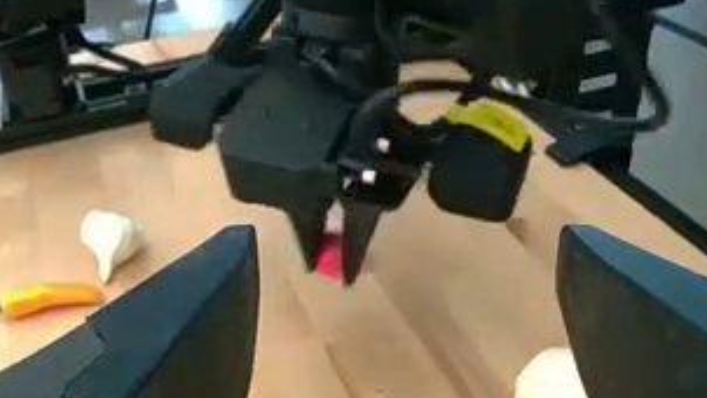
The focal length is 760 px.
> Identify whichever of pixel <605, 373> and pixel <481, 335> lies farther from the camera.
Pixel <481, 335> is the farther one.
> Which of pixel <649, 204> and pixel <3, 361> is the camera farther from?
Pixel <649, 204> lies farther out.
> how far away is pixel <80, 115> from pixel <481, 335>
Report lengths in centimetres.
About 38.0 cm.
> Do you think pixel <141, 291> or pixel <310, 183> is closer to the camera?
Pretty sure it's pixel <141, 291>.
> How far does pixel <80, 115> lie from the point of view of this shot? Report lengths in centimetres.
Pixel <80, 115> sits about 61.3 cm away.
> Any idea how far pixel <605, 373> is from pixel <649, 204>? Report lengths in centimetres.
My estimate is 44.1 cm.
